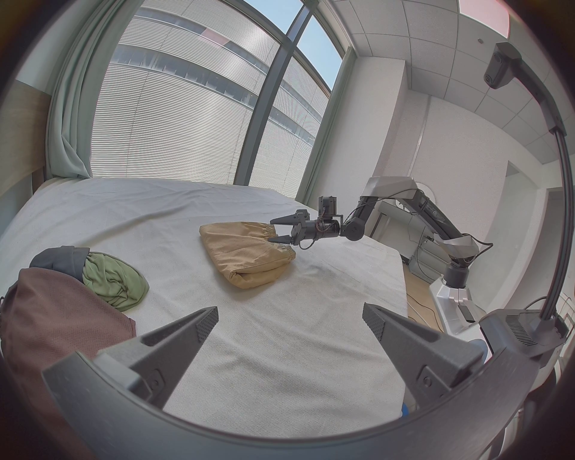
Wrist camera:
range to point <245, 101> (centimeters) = 114.0
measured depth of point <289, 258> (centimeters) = 44.0
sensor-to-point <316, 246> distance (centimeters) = 63.4
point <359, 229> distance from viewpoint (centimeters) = 40.8
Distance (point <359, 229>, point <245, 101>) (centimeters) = 150.5
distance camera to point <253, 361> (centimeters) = 18.6
